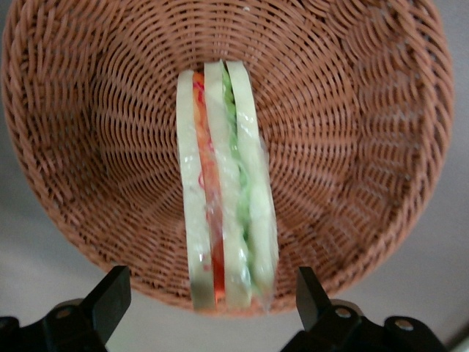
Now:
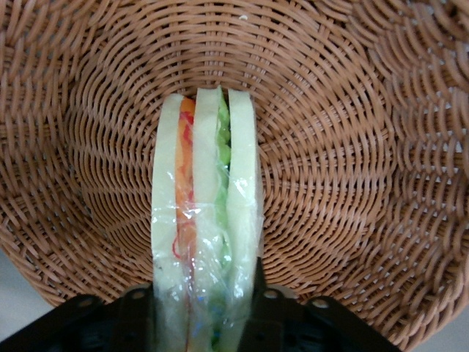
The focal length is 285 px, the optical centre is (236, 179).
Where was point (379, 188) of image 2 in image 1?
[347, 152]
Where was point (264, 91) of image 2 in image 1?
[260, 68]
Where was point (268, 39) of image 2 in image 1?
[265, 27]
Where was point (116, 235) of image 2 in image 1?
[127, 189]
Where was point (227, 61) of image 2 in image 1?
[232, 43]
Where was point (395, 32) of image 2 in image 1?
[359, 27]
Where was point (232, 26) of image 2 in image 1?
[237, 15]
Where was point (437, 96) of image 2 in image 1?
[388, 77]
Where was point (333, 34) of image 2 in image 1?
[315, 27]
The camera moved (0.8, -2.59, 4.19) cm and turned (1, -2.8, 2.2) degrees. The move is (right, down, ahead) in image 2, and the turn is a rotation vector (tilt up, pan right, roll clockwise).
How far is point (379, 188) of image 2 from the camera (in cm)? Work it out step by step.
Same point in image 1: (347, 152)
Lens distortion: small
Corrected for the turn = (347, 152) rotated by (-1, 2.8, -2.2) degrees = (362, 152)
Disparity in y = 152 - 188 = -36 px
Pixels from centre = 152 - 179 = -27 px
Depth = (focal length * move down - pixels from centre * move ahead) / disparity = (285 * (-2.59) - (-27) * 4.19) / (-36) = (-738.15 - (-113.13)) / (-36) = -625.02 / (-36) = 17.4 cm
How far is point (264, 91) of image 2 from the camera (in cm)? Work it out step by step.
Same point in image 1: (260, 68)
Lens distortion: small
Corrected for the turn = (260, 68) rotated by (-1, 2.8, -2.2) degrees = (270, 72)
Disparity in y = 72 - 91 = -19 px
Pixels from centre = 72 - 179 = -107 px
Depth = (focal length * move down - pixels from centre * move ahead) / disparity = (285 * (-2.59) - (-107) * 4.19) / (-19) = (-738.15 - (-448.33)) / (-19) = -289.82 / (-19) = 15.3 cm
